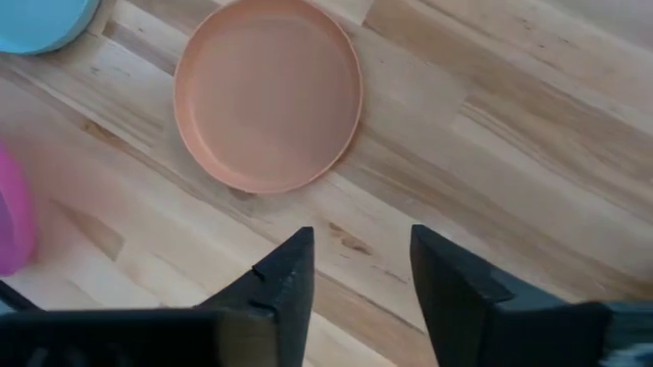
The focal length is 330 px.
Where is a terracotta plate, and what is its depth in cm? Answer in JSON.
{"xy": [268, 86], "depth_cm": 32.9}
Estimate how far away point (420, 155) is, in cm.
31.1
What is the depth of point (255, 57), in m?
0.329
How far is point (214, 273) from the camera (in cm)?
35.0
